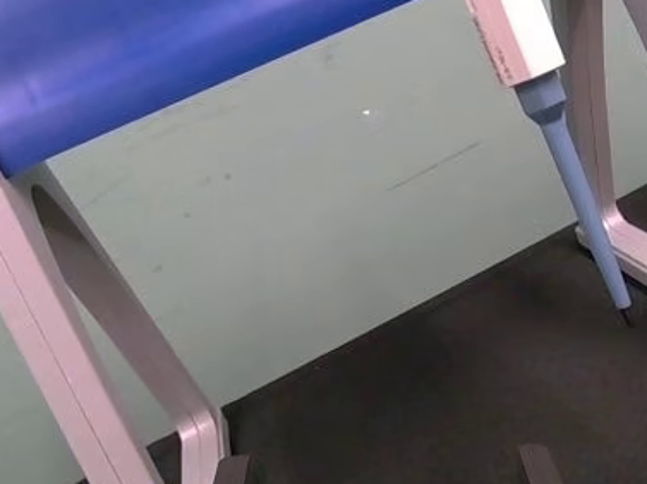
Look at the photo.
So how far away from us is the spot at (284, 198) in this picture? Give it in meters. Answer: 0.688
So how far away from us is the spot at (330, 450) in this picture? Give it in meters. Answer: 0.359
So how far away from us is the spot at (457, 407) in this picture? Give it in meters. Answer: 0.343
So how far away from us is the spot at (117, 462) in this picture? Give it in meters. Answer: 0.280
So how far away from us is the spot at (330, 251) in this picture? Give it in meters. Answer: 0.716
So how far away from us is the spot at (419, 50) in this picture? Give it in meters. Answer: 0.663
